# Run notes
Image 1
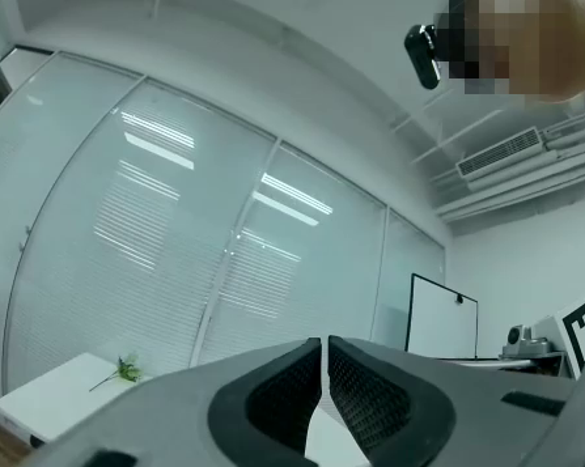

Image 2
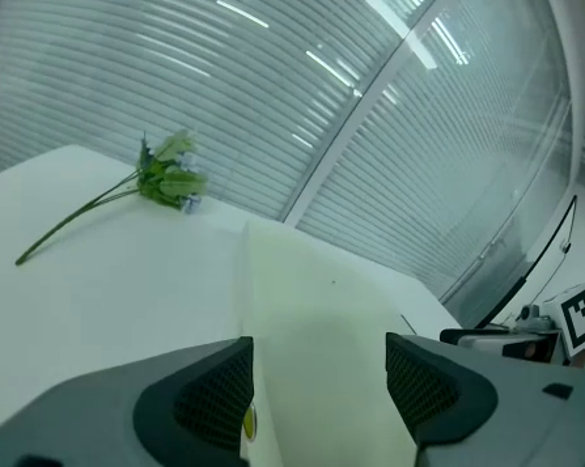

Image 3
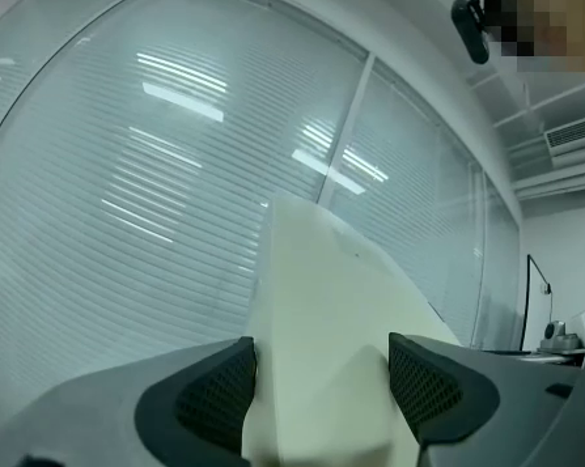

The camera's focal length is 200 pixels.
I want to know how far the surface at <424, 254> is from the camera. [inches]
26.6 in

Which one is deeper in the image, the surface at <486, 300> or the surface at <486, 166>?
the surface at <486, 166>

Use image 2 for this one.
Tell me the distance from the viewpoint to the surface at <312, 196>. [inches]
18.0 in

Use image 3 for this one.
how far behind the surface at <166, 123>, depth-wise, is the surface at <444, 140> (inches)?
16.8 in

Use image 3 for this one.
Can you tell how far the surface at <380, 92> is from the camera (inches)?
28.4 in

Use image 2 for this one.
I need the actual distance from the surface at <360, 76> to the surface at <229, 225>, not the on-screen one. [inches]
16.7 in

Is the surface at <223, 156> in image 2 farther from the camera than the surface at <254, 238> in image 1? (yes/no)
no

